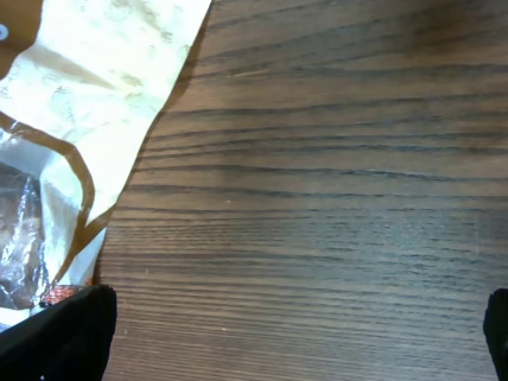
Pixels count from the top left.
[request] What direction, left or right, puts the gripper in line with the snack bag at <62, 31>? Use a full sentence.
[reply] The lateral correction needed for the snack bag at <62, 31> is to the left.
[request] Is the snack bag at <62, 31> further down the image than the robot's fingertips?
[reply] No.
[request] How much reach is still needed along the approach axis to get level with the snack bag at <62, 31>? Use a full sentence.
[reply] Along the gripper's pointing direction, the snack bag at <62, 31> lies ahead of the fingertips by 65mm.
